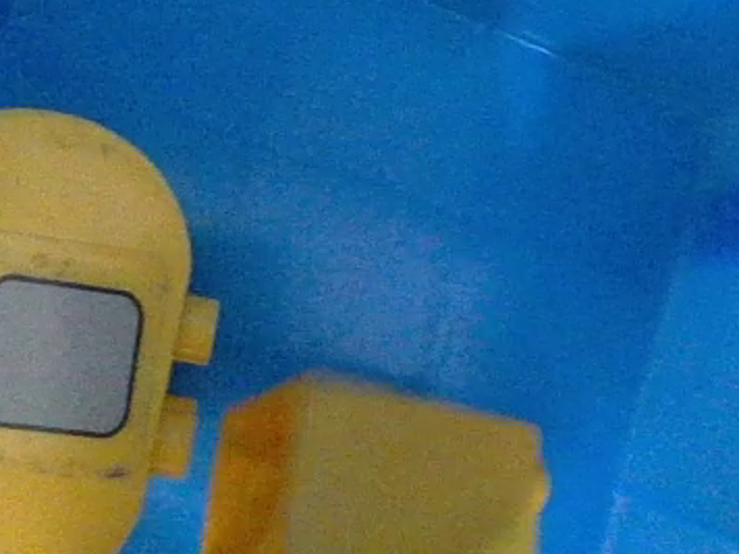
**Can you tell how far the yellow brick located at (378, 515) is from the camera in cm? Round it.**
About 10 centimeters from the camera.

**Not the pixel distance, the real one: how far is pixel (700, 306) from pixel (441, 501) in cm? Round it.**
About 7 centimeters, straight-line.

**Which is closer to the camera if you compare pixel (254, 19) and pixel (9, 310)?**
Pretty sure it's pixel (9, 310).

**depth of pixel (700, 306)
Measure in cm. Round it.**
Depth: 15 centimeters.

**How much farther away does pixel (459, 351) sit than pixel (441, 501) in cm? Round it.**
About 4 centimeters.

**what depth is pixel (719, 496) at
Measure in cm. Round it.**
Pixel (719, 496) sits about 12 centimeters away.

**What's the camera depth reading for pixel (225, 370) in cm? Round it.**
That's 14 centimeters.

